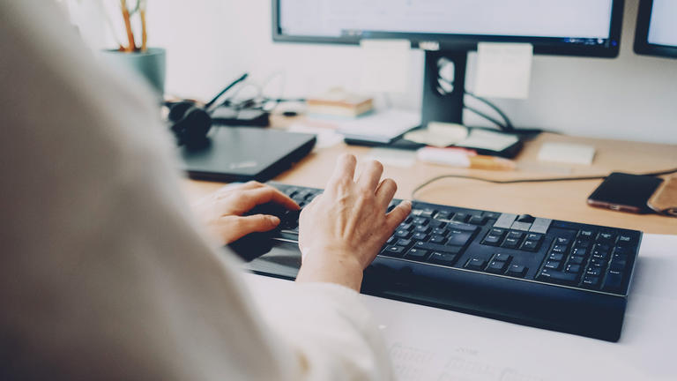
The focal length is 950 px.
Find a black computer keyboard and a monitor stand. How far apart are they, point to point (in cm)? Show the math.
Black computer keyboard: pixel (487, 265), depth ≈ 99.4 cm
Monitor stand: pixel (443, 86), depth ≈ 156.2 cm
Difference across the image ≈ 24.9 cm
Depth difference = 156.2 − 99.4 = 56.8 cm
Straight-line distance = √(difference across the image² + depth difference²) = √(24.9² + 56.8²) = 62.0 cm
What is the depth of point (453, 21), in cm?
139.4
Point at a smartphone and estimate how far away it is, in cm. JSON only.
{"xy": [625, 192], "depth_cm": 121.0}
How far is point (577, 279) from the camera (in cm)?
96.3
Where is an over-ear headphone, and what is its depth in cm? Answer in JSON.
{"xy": [194, 118], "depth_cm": 142.4}
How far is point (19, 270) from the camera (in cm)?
69.0
